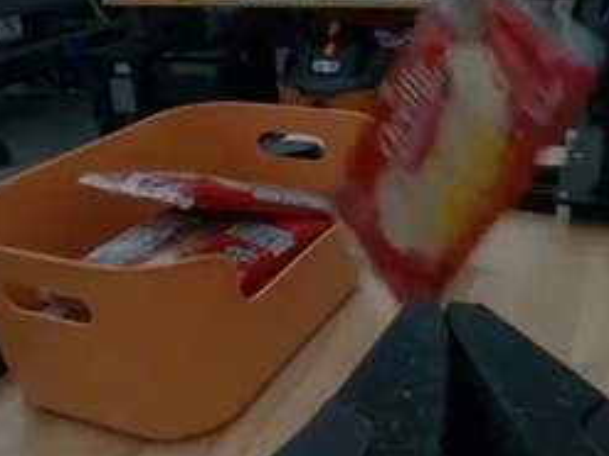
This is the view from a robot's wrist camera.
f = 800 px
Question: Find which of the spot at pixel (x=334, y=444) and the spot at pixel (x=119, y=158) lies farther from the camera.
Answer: the spot at pixel (x=119, y=158)

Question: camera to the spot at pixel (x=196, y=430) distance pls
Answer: 46.5 cm

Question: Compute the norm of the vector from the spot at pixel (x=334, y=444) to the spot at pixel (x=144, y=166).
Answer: 56.9 cm

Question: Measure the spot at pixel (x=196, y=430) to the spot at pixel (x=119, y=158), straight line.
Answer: 22.5 cm

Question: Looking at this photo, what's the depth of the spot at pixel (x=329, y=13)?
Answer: 340.4 cm

